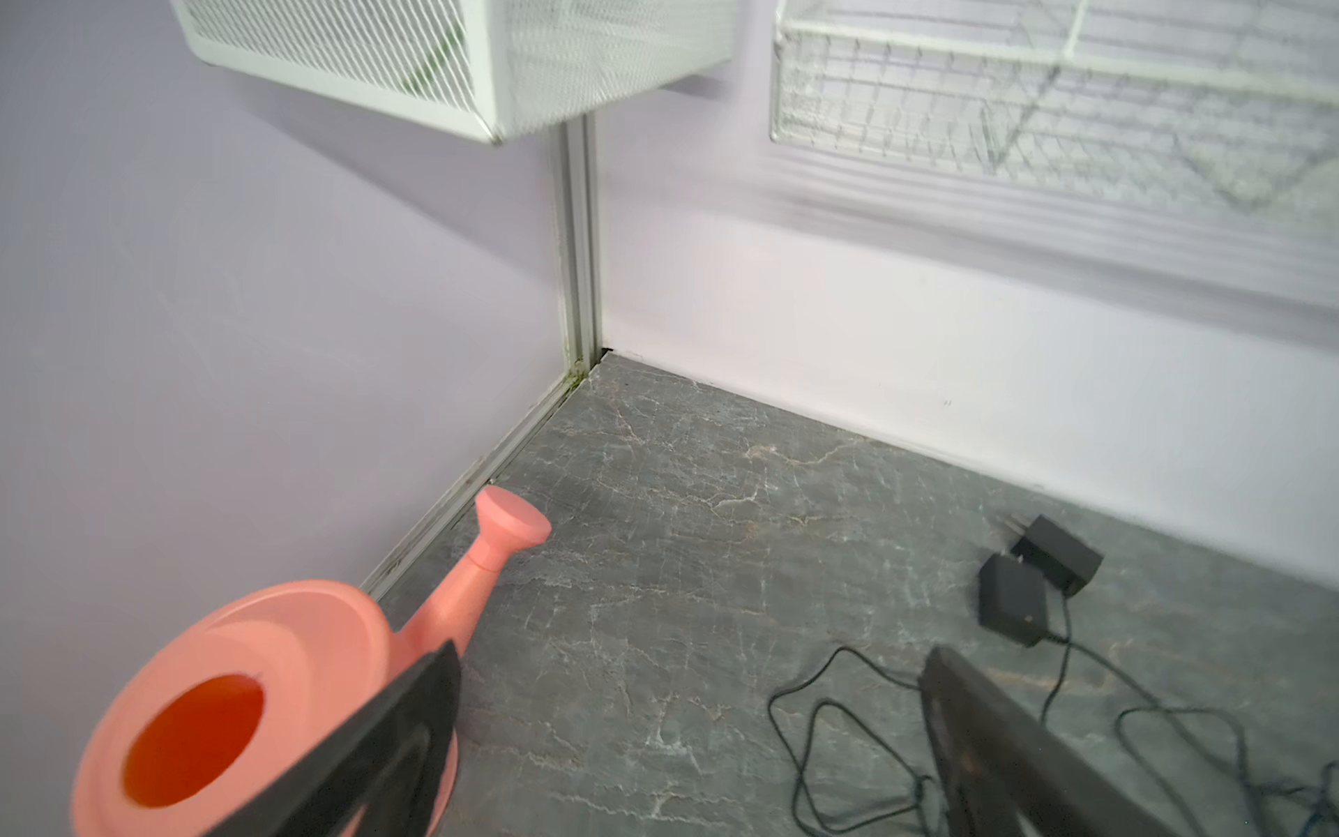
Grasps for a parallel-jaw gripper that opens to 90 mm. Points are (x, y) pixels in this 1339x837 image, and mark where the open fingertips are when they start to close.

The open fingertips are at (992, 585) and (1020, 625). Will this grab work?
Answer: No

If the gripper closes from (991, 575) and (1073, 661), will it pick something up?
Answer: No

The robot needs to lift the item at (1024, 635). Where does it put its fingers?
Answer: [[972, 554], [1047, 665]]

